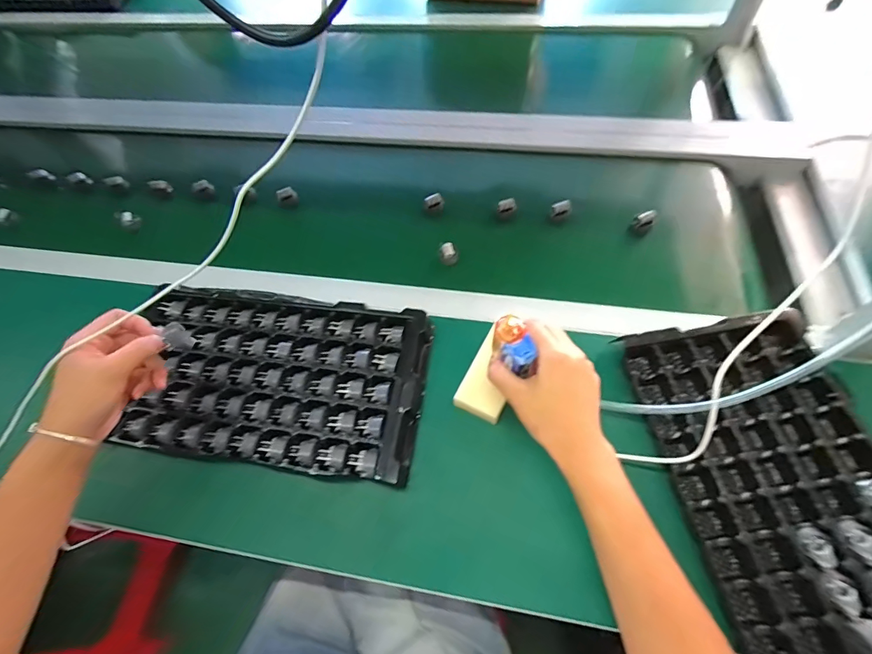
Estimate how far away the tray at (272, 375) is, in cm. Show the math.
Endpoints: (128, 405), (415, 439)
Real size ~ 33.7 cm
Size in the image = sqrt((415 - 128)**2 + (439 - 405)**2) = 289 px
Focal length ~ 410 px
Distance from the camera = focal length * real size / size in the image = 410 * 33.7 / 289 = 47.8 cm
